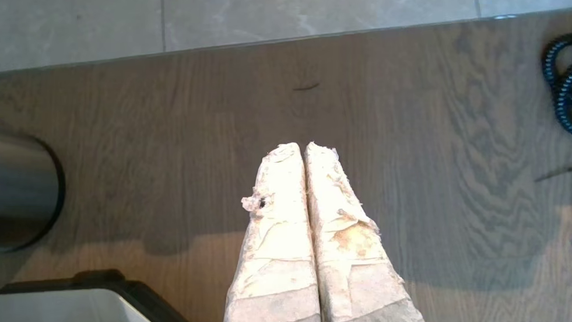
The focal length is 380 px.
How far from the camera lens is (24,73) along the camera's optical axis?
74.2 cm

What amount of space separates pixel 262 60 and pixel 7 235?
544 millimetres

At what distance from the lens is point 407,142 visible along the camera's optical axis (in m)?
0.688

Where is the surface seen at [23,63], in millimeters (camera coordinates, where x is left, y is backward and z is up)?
(537, -749, 200)

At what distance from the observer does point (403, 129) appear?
69.3 centimetres

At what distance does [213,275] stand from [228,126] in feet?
0.898

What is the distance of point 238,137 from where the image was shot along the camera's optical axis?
70.3cm

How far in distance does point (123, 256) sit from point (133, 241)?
34mm

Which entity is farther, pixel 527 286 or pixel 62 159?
pixel 62 159

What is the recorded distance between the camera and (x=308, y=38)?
73.6cm

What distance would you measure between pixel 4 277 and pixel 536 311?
0.959 metres

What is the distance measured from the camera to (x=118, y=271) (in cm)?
66.6

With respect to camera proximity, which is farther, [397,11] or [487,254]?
[397,11]

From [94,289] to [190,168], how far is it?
12.48 inches

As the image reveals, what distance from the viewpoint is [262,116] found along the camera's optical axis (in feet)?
2.327

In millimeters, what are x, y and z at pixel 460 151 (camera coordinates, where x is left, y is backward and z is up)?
(-312, -681, 15)

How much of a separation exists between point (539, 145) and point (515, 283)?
0.808 ft

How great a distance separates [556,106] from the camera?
0.672 meters

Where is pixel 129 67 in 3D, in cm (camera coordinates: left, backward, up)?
(30.9, -73.7, 18.5)

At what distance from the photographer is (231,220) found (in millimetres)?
674
